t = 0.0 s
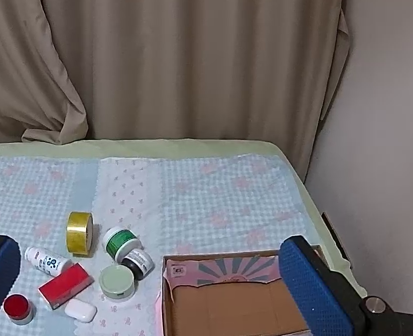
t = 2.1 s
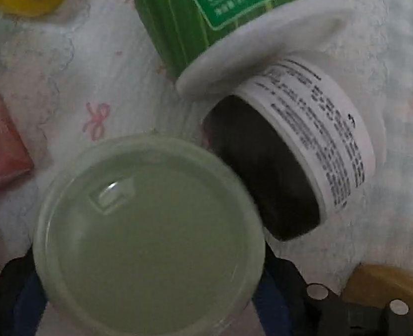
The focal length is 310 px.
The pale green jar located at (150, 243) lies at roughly 3.4 inches from the camera.
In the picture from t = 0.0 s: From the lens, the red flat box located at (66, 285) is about 20.3 inches away.
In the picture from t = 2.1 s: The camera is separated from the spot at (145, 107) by 5.1 inches.
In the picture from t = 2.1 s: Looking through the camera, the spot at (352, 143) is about 3.3 inches away.
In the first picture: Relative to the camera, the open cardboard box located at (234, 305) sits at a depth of 21.6 inches.
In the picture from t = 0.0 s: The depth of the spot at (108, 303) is 20.7 inches.
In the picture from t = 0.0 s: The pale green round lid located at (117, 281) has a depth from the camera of 21.6 inches.
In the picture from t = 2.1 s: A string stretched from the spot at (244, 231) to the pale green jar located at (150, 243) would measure 1.1 inches.
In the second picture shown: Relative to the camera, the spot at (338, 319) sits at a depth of 2.8 inches.
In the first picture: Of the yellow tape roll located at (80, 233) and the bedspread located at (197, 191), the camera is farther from the bedspread.
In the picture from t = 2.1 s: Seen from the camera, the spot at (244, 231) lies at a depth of 3.5 inches.
